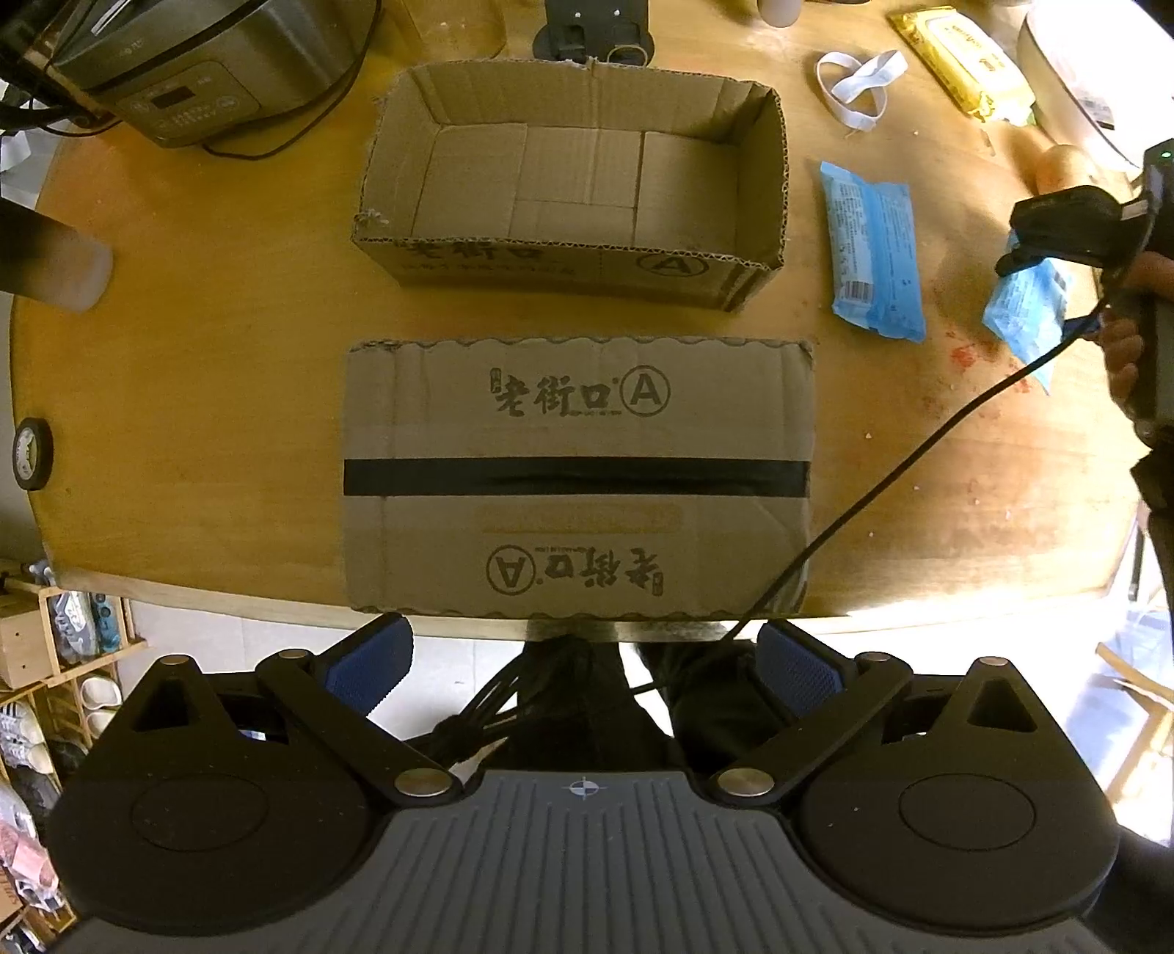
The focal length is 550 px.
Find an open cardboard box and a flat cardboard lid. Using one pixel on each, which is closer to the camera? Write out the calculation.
Open cardboard box: pixel (573, 271), depth: about 28.3 cm
Flat cardboard lid: pixel (579, 470), depth: about 24.1 cm
Comparison: 24.1 < 28.3
Answer: flat cardboard lid
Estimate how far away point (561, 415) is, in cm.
24.0
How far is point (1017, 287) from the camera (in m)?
0.27
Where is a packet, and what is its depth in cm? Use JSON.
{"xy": [1023, 316], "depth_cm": 26.8}
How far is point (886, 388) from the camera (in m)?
0.32
